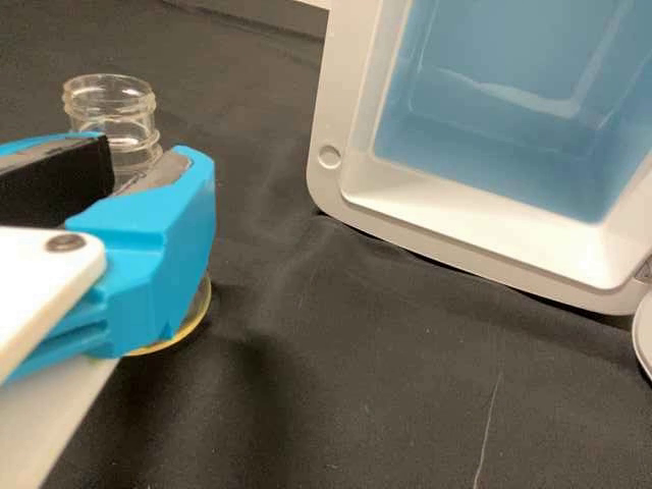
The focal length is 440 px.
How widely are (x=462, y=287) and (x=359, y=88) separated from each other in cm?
15.9

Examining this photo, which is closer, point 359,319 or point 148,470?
point 148,470

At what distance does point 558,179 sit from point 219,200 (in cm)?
31.4

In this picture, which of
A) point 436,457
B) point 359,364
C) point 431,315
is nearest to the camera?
point 436,457

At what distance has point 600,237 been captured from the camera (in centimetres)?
35.4

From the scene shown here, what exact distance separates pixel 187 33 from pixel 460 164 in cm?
47.4

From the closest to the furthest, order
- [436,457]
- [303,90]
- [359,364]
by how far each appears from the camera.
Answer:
[436,457]
[359,364]
[303,90]

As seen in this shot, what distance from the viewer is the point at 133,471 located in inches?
7.99

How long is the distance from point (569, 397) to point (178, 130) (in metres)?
0.40

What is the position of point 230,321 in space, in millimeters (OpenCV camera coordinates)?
(-56, 47, 272)

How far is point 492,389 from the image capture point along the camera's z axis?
0.27 meters

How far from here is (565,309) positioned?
32.5 centimetres

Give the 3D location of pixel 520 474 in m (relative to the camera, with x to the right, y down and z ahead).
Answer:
(0.102, 0.117, 0.230)

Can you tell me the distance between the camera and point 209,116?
47.5 cm

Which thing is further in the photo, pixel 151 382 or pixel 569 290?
pixel 569 290

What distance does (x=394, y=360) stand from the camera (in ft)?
0.89

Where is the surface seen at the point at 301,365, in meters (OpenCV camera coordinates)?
(-0.012, 0.070, 0.257)

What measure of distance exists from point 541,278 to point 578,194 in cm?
13.3

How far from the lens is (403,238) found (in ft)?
1.12

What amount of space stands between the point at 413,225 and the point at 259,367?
15.9 cm

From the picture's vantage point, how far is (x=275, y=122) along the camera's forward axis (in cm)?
48.6

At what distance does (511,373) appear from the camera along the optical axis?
27.6cm

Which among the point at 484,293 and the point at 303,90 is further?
the point at 303,90
